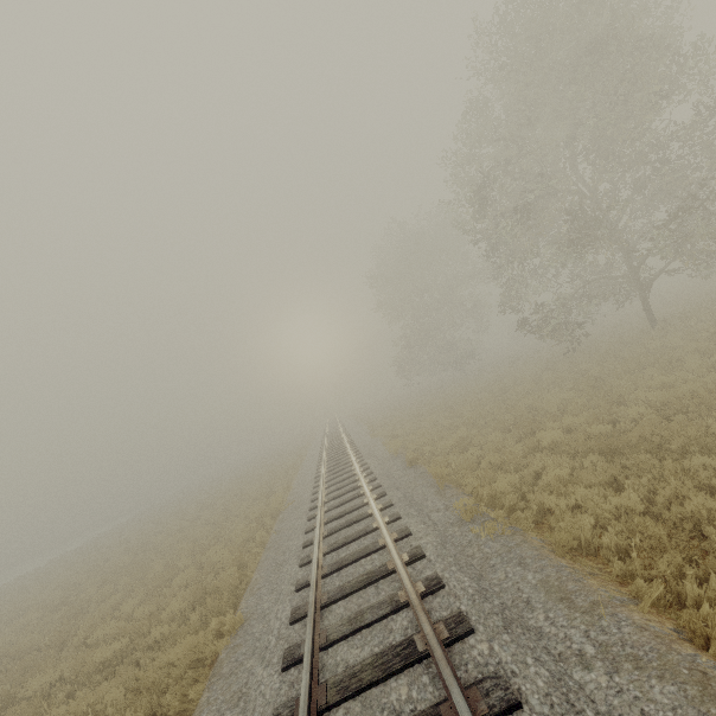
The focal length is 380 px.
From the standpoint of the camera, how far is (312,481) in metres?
17.5

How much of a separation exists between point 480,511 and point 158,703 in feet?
21.6

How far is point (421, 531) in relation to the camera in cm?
752

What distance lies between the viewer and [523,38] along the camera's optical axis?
17.0m

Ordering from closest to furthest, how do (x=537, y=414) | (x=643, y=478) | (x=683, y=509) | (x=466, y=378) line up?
(x=683, y=509), (x=643, y=478), (x=537, y=414), (x=466, y=378)

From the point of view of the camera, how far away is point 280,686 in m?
4.85

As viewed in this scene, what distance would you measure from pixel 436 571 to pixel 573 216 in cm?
1674

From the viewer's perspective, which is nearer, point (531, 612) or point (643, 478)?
point (531, 612)

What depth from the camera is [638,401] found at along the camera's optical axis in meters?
10.7

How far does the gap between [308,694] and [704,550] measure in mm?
5337

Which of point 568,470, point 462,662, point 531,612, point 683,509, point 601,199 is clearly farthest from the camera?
point 601,199

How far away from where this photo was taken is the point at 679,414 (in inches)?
334

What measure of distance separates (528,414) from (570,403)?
1448mm

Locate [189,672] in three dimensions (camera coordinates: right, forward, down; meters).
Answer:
(-2.98, 6.69, 5.57)

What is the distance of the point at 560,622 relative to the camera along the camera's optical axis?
415 centimetres

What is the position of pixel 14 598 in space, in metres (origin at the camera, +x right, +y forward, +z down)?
(-20.35, 22.56, 14.26)

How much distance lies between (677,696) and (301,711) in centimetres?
344

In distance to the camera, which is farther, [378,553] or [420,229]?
[420,229]

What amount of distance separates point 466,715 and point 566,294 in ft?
77.8

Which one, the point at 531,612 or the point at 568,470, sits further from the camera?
the point at 568,470

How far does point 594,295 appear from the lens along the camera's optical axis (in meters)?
22.3

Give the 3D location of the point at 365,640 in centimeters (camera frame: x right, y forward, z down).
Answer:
(11, 501, 376)
